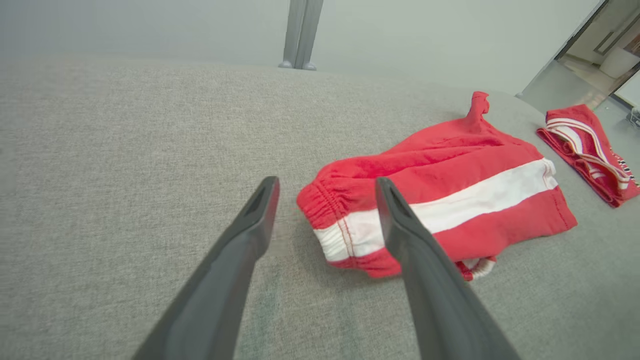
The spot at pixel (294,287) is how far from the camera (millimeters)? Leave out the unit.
159

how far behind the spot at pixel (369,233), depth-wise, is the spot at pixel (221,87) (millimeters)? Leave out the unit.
151

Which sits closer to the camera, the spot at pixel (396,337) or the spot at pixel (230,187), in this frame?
spot at pixel (396,337)

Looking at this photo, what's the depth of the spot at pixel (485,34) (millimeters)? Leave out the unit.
751

